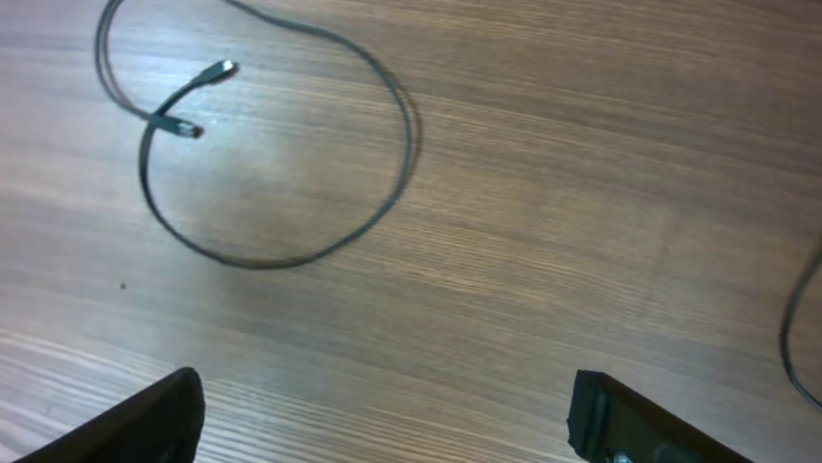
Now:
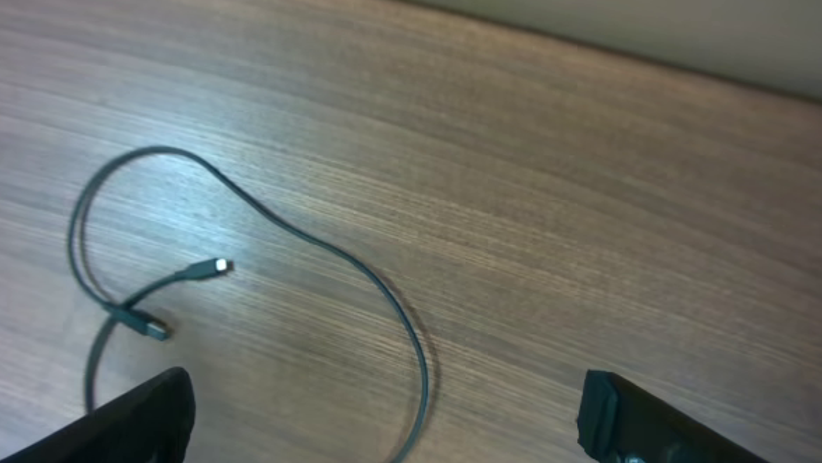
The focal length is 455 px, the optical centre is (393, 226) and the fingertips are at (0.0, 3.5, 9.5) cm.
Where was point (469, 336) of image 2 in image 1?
[440, 87]
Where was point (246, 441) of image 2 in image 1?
[274, 204]
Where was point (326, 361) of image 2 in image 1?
[328, 129]
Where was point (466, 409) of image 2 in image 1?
[445, 146]
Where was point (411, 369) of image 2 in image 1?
[396, 123]
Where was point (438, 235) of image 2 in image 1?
[404, 7]
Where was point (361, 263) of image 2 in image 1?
[343, 43]
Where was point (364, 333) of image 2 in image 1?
[354, 101]
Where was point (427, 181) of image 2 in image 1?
out of view
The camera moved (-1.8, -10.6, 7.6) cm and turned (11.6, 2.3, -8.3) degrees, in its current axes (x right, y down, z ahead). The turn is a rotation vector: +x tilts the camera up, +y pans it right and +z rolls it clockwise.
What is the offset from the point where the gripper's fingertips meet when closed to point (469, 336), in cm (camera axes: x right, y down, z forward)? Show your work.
Same point in image 1: (440, 87)
Lens distortion: small
Corrected for the turn = (440, 87) rotated by (-11.6, -2.3, 8.3) degrees = (432, 190)
Disparity in y = 190 - 336 = -146 px
Pixels from centre = 190 - 226 = -36 px
Depth = (focal length · move down - pixels from centre · move ahead) / disparity = (455 · (-10.6) - (-36) · 7.6) / (-146) = (-4823 - (-273.6)) / (-146) = -4549.4 / (-146) = 31.2 cm
Right of the camera = (x - centre x) · depth / focal length = (469 - 393) · 31.2 / 455 = 5.2 cm
Down from the camera = (y - centre y) · depth / focal length = (336 - 226) · 31.2 / 455 = 7.5 cm
Offset = (right, down, depth) - fingertips = (5.2, 7.5, 31.2) - (0.0, 3.5, 9.5) = (5.2, 4.0, 21.7) cm
Between the fingers? no
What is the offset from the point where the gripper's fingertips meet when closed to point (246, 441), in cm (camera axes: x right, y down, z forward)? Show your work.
Same point in image 1: (274, 204)
Lens distortion: small
Corrected for the turn = (274, 204) rotated by (-11.6, -2.3, 8.3) degrees = (251, 278)
Disparity in y = 278 - 441 = -163 px
Pixels from centre = 278 - 226 = 52 px
Depth = (focal length · move down - pixels from centre · move ahead) / disparity = (455 · (-10.6) - 52 · 7.6) / (-163) = (-4823 - 395.2) / (-163) = -5218.2 / (-163) = 32.0 cm
Right of the camera = (x - centre x) · depth / focal length = (246 - 393) · 32.0 / 455 = -10.3 cm
Down from the camera = (y - centre y) · depth / focal length = (441 - 226) · 32.0 / 455 = 15.1 cm
Offset = (right, down, depth) - fingertips = (-10.3, 15.1, 32.0) - (0.0, 3.5, 9.5) = (-10.3, 11.6, 22.5) cm
Between the fingers? no
